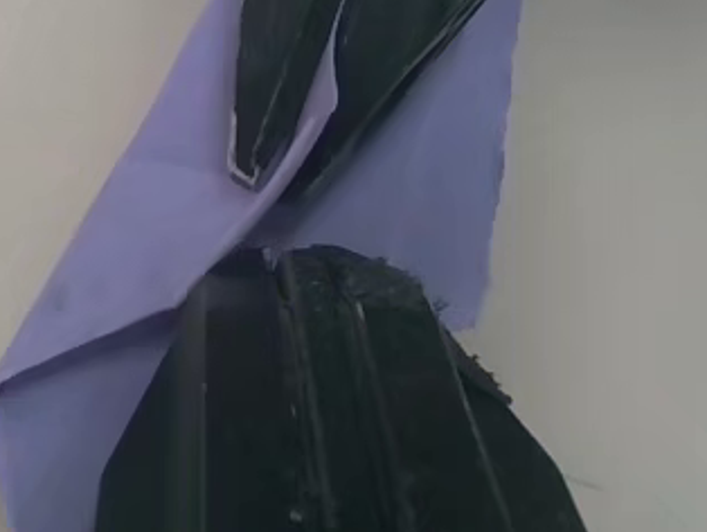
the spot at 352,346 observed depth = 7.0 centimetres.
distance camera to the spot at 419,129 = 10.7 centimetres.
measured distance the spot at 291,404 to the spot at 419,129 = 5.1 centimetres.
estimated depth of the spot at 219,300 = 7.5 centimetres.
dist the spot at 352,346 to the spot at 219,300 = 1.3 centimetres.
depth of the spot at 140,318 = 9.1 centimetres.
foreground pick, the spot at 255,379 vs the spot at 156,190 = The spot at 255,379.
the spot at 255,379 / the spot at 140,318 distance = 2.9 centimetres.
